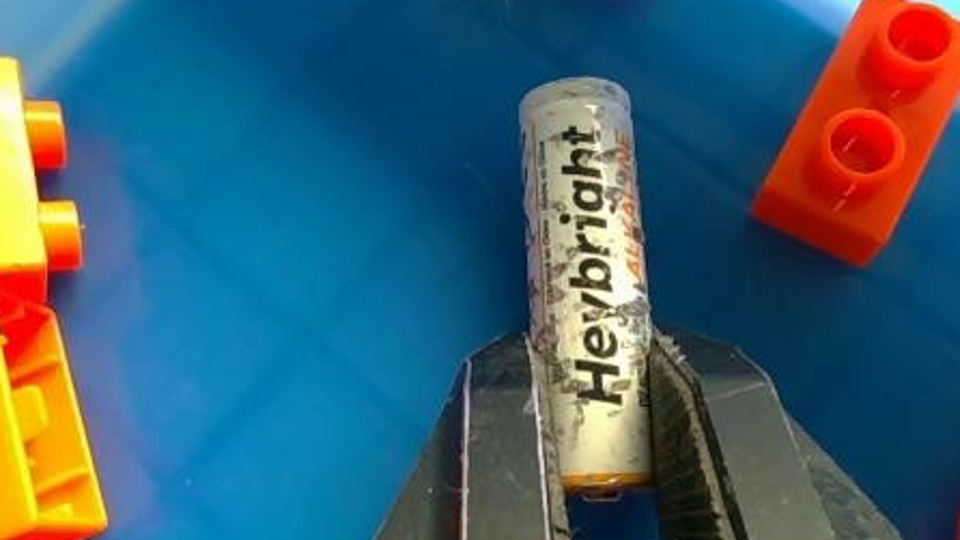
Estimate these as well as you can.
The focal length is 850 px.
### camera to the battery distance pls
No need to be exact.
It's about 102 millimeters away.

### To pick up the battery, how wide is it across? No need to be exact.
That'd be about 14 millimeters.

